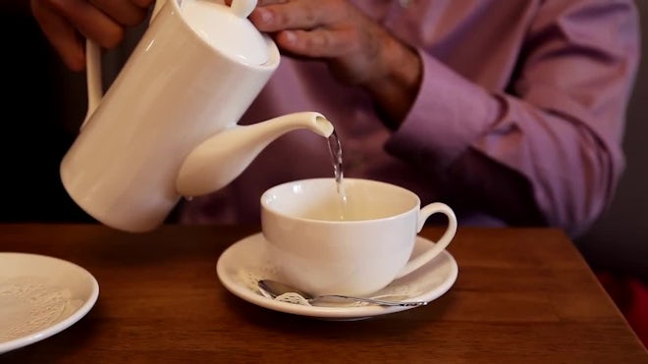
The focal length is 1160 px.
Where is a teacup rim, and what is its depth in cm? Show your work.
Pixel: (341, 222)
Endpoints: (260, 200), (419, 204)
Size in the image = √((419 - 260)² + (204 - 200)²) = 159 px
Real size ≈ 9.7 cm
Distance from the camera = focal length × real size / size in the image = 1160 × 9.7 / 159 = 70.8 cm
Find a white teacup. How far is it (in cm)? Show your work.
Pixel: (348, 234)
Endpoints: (263, 232), (454, 235)
Size in the image = √((454 - 263)² + (235 - 232)²) = 191 px
Real size ≈ 11.4 cm
Distance from the camera = focal length × real size / size in the image = 1160 × 11.4 / 191 = 69.2 cm
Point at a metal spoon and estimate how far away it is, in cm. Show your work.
Pixel: (311, 299)
Endpoints: (258, 286), (425, 303)
Size in the image = √((425 - 258)² + (303 - 286)²) = 168 px
Real size ≈ 10.3 cm
Distance from the camera = focal length × real size / size in the image = 1160 × 10.3 / 168 = 71.1 cm
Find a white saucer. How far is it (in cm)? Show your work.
Pixel: (259, 266)
Endpoints: (218, 276), (452, 286)
Size in the image = √((452 - 218)² + (286 - 276)²) = 234 px
Real size ≈ 14.8 cm
Distance from the camera = focal length × real size / size in the image = 1160 × 14.8 / 234 = 73.4 cm
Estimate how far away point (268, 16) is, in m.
0.734
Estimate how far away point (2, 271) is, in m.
0.733
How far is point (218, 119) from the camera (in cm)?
70.3
